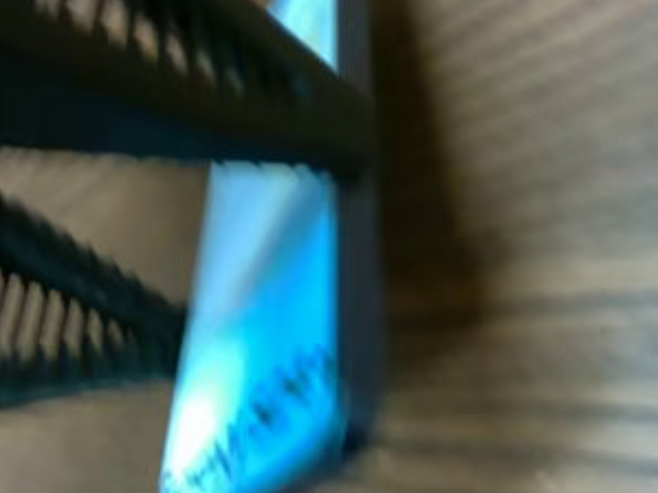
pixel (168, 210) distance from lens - 0.255 m
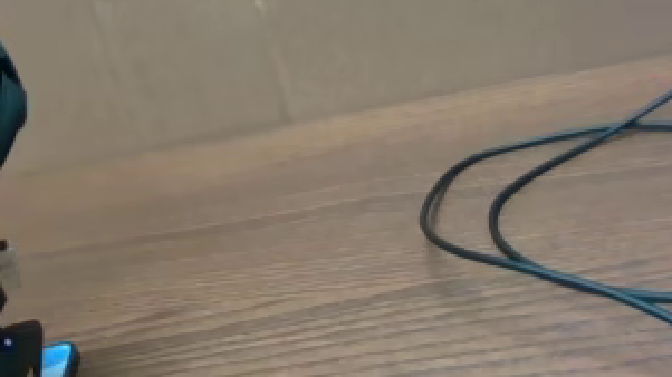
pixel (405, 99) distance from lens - 0.633 m
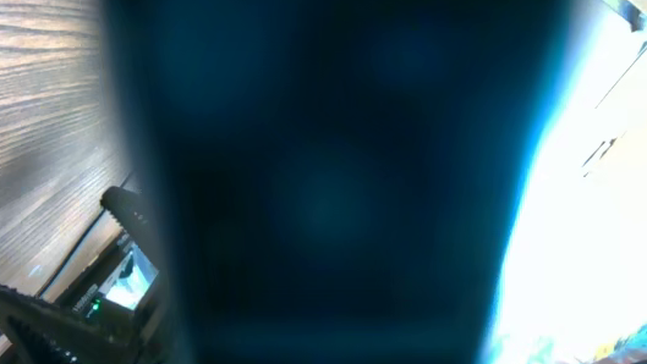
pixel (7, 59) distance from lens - 0.170 m
